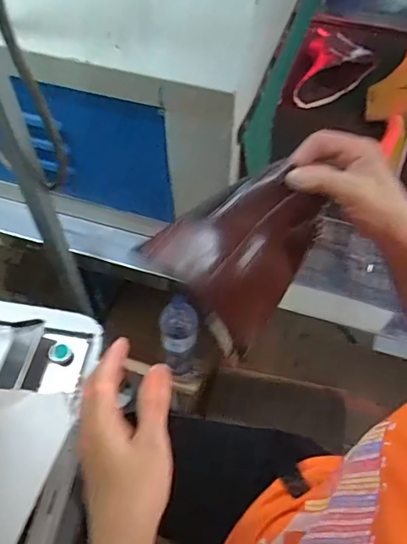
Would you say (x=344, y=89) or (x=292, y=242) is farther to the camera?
(x=344, y=89)

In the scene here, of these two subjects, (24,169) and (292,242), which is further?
(24,169)

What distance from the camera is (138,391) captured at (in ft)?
1.123

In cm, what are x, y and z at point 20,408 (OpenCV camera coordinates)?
(-21.6, 16.1, 57.7)

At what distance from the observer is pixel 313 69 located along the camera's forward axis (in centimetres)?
115.6

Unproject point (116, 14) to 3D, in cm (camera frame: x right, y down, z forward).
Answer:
(-11.5, -34.0, 64.4)

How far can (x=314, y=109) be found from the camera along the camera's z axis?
1.205 m

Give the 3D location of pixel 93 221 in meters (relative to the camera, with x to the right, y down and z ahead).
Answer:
(-0.214, -0.098, 0.949)

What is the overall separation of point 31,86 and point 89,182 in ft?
1.046

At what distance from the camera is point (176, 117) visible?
2.233 ft

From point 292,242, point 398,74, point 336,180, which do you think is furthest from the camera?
point 398,74

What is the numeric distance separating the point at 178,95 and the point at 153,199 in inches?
9.49

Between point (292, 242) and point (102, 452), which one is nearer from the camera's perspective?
point (102, 452)

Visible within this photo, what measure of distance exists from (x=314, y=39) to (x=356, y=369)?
959 millimetres

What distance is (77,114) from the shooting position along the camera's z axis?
29.34 inches

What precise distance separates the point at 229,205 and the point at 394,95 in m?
0.888

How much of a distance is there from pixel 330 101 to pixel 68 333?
886mm

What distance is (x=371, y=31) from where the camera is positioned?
4.130 ft

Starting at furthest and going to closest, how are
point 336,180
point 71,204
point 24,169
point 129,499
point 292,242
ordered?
point 71,204, point 24,169, point 292,242, point 336,180, point 129,499

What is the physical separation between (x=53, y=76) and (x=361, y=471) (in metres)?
0.633

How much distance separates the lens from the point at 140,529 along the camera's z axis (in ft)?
1.005

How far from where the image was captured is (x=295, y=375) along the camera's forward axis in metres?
1.535

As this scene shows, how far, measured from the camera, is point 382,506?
1.036 feet
